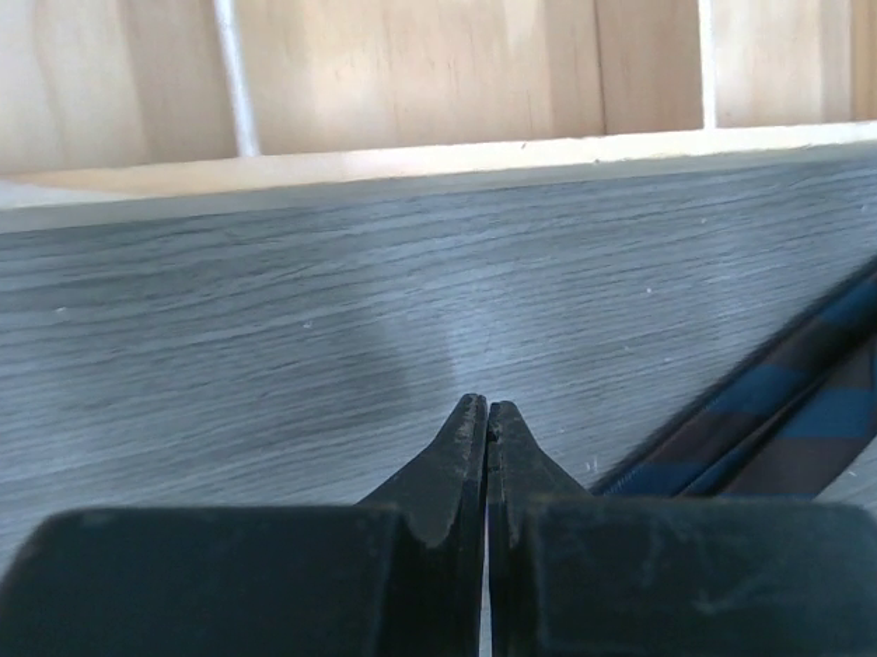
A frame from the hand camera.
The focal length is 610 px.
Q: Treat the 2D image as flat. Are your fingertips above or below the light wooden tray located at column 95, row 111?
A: below
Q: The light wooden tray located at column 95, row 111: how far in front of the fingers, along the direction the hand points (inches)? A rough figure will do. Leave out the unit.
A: 2
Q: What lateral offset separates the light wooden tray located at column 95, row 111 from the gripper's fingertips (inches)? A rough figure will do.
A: left: 4
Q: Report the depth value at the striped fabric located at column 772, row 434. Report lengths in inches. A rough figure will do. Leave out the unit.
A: 9
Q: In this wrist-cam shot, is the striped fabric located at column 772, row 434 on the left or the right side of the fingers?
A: right
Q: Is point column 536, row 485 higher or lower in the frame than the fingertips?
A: lower
